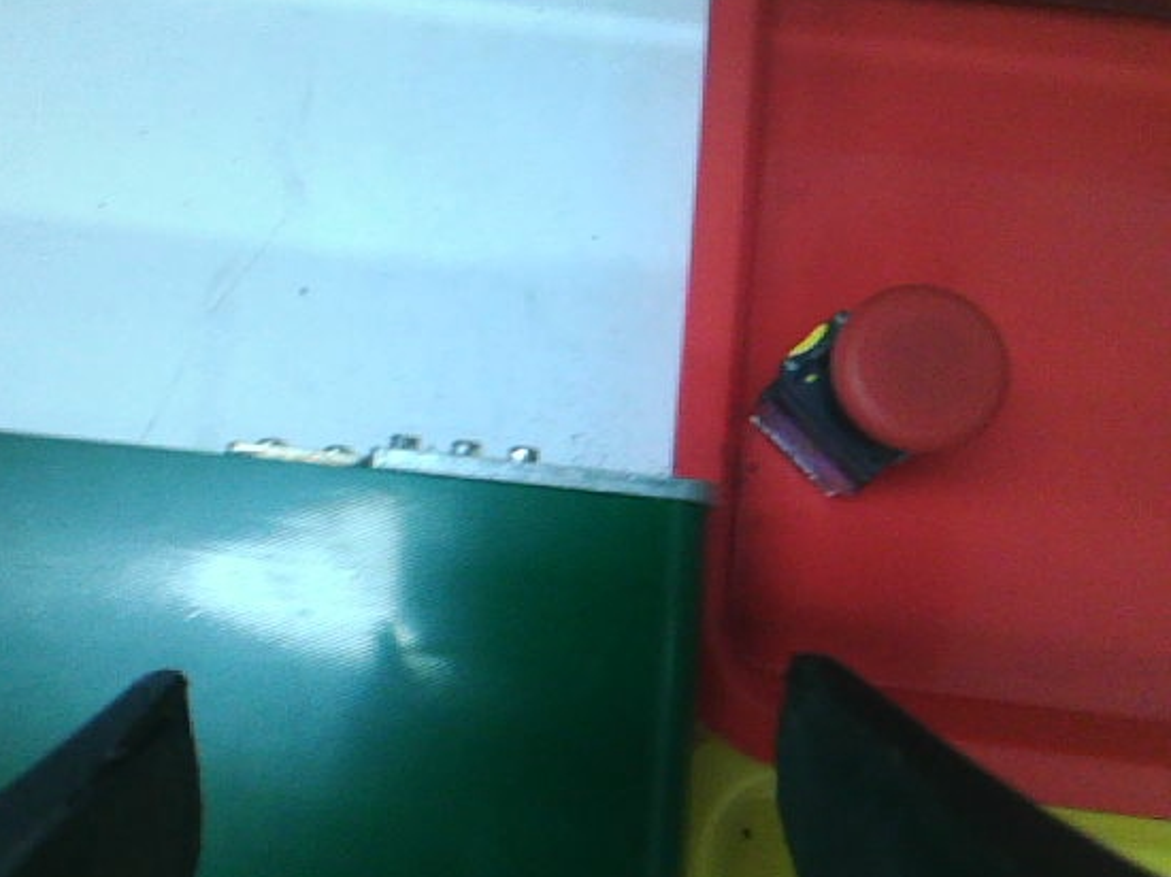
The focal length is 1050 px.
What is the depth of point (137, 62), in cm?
32.9
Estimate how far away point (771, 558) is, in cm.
29.7
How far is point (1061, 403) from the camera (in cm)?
30.5
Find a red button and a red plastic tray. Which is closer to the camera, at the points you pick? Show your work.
Red button: at (918, 360), depth ≈ 23.1 cm
Red plastic tray: at (974, 147), depth ≈ 31.6 cm
Depths: 23.1 < 31.6
Closer to the camera: red button
